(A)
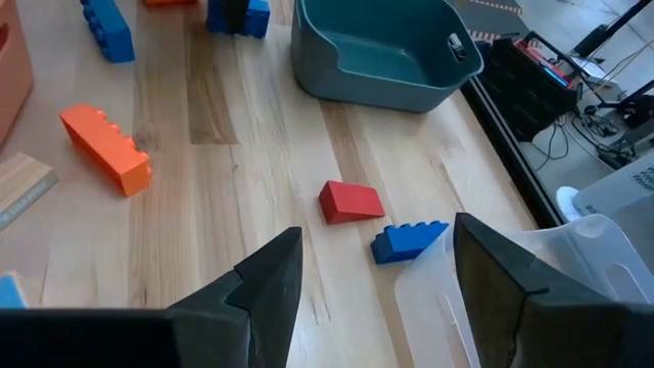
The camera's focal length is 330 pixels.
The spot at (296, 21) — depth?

It's roughly 33 centimeters from the lens.

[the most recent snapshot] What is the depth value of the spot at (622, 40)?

Its depth is about 279 centimeters.

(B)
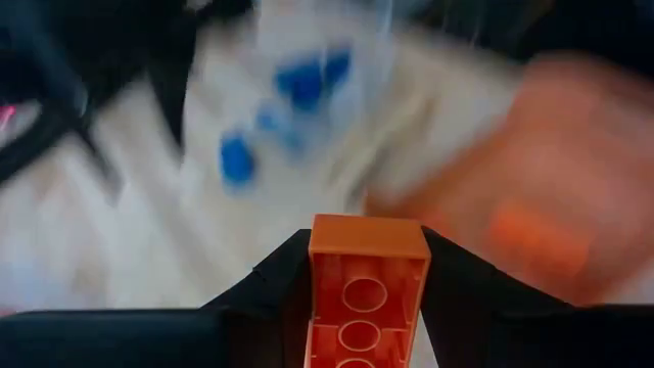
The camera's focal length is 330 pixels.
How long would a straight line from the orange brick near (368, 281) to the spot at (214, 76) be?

It's about 50 centimeters.

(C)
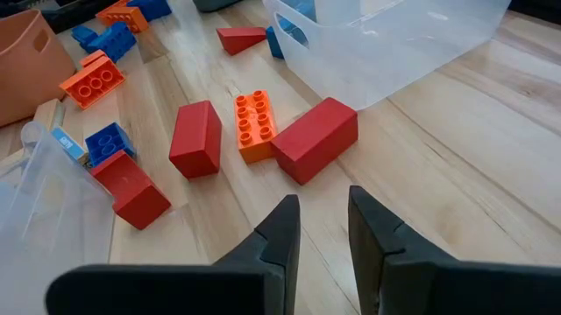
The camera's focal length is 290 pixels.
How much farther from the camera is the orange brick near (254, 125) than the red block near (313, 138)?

4 centimeters farther.

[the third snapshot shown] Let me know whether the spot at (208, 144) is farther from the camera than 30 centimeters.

no

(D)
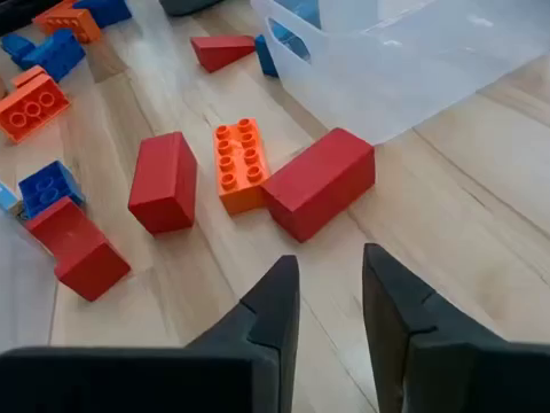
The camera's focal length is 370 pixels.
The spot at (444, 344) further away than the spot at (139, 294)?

no

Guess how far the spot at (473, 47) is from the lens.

Close to 22 centimeters.

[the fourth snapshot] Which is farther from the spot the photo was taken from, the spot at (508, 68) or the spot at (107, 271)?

The farther one is the spot at (508, 68).

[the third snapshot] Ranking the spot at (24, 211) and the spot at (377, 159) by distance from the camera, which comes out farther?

The spot at (24, 211) is the farther one.

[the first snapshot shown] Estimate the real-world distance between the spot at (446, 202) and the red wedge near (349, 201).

Roughly 12 centimeters.

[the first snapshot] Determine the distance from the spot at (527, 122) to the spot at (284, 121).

About 199 centimeters.

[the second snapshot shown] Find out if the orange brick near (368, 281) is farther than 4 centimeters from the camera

yes

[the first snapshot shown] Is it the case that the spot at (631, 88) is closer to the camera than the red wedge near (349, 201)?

no

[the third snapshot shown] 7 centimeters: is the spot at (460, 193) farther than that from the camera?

yes

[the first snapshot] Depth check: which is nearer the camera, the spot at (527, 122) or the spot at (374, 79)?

Should be the spot at (374, 79).

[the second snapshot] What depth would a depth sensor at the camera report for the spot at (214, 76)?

Approximately 51 centimeters.

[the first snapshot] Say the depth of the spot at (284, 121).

Around 33 centimeters.

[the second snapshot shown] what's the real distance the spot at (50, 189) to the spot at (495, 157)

My estimate is 60 centimeters.

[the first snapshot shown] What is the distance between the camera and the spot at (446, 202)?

About 35 centimeters.

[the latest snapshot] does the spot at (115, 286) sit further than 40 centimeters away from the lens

no

